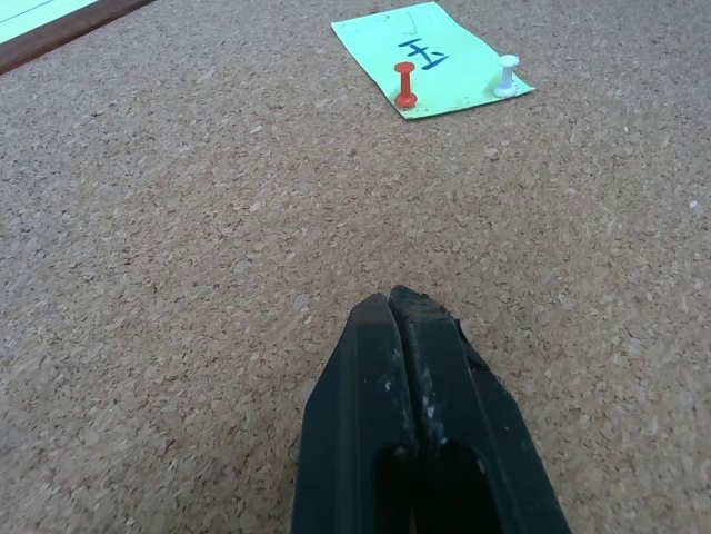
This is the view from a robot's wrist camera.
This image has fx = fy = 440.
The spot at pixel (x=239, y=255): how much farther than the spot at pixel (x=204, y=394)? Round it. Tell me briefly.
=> 2 centimetres, approximately.
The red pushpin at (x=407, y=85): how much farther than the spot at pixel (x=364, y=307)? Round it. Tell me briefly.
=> 5 centimetres, approximately.
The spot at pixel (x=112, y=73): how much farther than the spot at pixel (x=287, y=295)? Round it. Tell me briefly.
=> 6 centimetres, approximately.
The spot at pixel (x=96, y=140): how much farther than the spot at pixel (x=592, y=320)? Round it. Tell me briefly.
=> 4 centimetres, approximately.
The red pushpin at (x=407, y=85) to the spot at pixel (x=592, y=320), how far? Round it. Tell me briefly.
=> The distance is about 9 centimetres.
